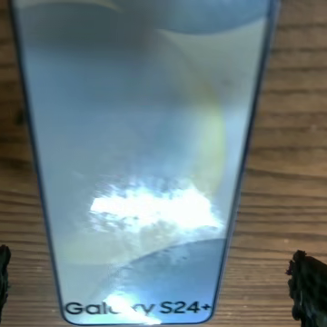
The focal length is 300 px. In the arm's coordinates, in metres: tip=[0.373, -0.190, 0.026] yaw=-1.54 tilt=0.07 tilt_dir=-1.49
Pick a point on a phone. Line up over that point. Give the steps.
Phone: at (145, 155)
Spot straight below the gripper: (148, 220)
Error right in the image ≈ -0.001 m
Error up in the image ≈ 0.029 m
Image right, in the arm's axes = (cos(yaw), sin(yaw)) = (cos(-1.54), sin(-1.54)) = (0.031, -1.000)
Image up, in the arm's axes = (-sin(yaw), cos(yaw)) = (1.000, 0.031)
Move = error right * image right + error up * image up = -0.001 * (0.031, -1.000) + 0.029 * (1.000, 0.031) = (0.029, 0.002) m
New position = tip + move = (0.373, -0.190) + (0.029, 0.002) = (0.402, -0.188) m
Length of the move = sqrt(0.029^2 + 0.002^2) = 0.029 m
Lined up before the move (within 0.02 m)? 0.029 >= 0.02, so no
